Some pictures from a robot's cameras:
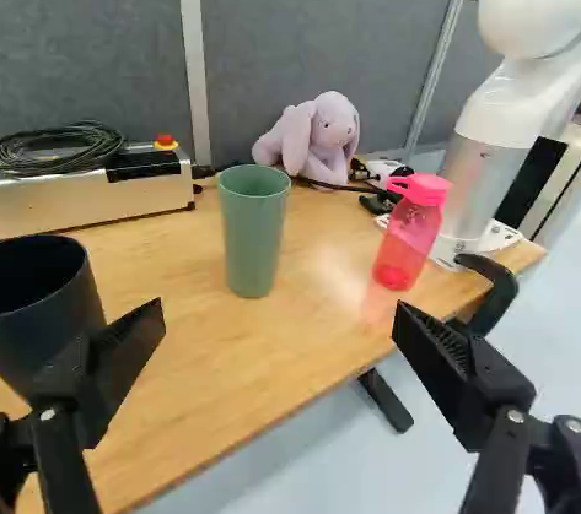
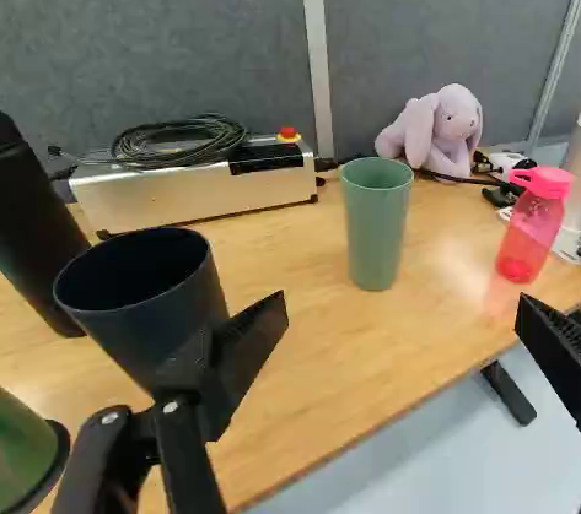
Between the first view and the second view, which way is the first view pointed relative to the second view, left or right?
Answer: right
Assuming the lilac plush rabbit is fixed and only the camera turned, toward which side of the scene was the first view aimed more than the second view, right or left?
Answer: right
